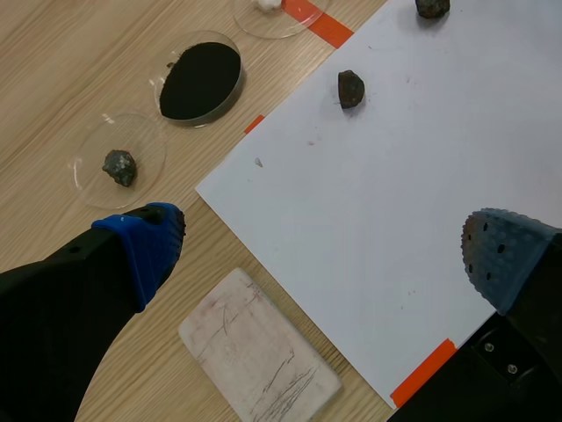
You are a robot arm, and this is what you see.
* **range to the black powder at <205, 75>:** 298 mm.
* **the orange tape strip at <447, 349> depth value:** 211 mm.
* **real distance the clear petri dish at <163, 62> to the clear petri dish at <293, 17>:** 125 mm.
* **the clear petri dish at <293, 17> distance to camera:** 298 mm.
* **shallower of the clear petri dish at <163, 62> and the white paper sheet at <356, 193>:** The white paper sheet.
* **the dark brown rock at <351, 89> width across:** 20 mm.
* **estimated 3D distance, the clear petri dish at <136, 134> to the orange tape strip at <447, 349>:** 293 mm.
